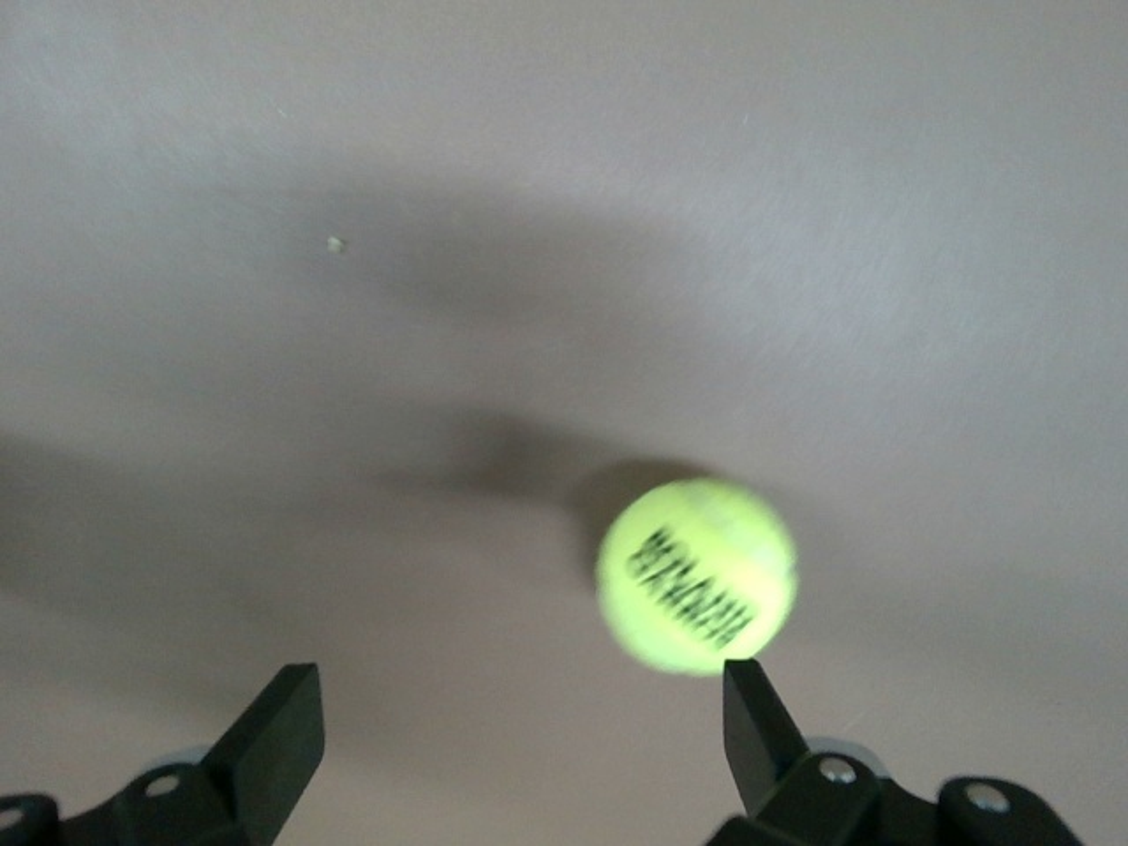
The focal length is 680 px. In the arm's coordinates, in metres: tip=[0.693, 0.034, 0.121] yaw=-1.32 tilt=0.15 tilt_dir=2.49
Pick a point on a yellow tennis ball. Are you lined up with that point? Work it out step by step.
Yellow tennis ball: at (695, 571)
Going straight down, the gripper lands at: (573, 510)
Gap right in the picture ≈ 0.046 m
Gap up in the picture ≈ 0.001 m
Picture right, in the arm's axes = (cos(yaw), sin(yaw)) = (cos(-1.32), sin(-1.32)) = (0.248, -0.969)
Picture up, in the arm's axes = (-sin(yaw), cos(yaw)) = (0.969, 0.248)
Move = gap right × picture right + gap up × picture up = 0.046 × (0.248, -0.969) + 0.001 × (0.969, 0.248) = (0.012, -0.044) m
New position = tip + move = (0.693, 0.034) + (0.012, -0.044) = (0.705, -0.010) m
Length of the move = √(0.012² + (-0.044)²) = 0.046 m
Lined up (within 0.02 m)? 0.046 ≥ 0.02, so no
